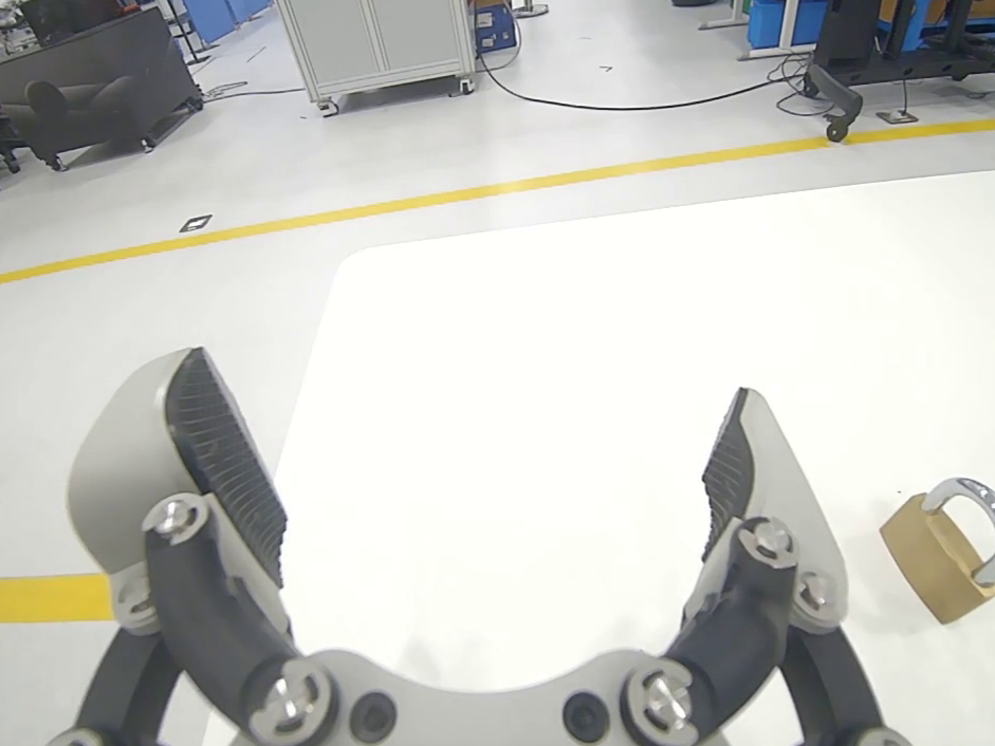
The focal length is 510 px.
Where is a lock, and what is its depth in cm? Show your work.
Location: (950, 555)
Opposite edges: (924, 493), (993, 597)
Apparent size = sqrt((993 - 924)^2 + (597 - 493)^2) = 125 px
Real size: about 4.4 cm
Distance = focal length * real size / apparent size = 510 * 4.4 / 125 = 18.0 cm
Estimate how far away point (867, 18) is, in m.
1.816
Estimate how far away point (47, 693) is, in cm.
85.4
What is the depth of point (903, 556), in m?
0.212
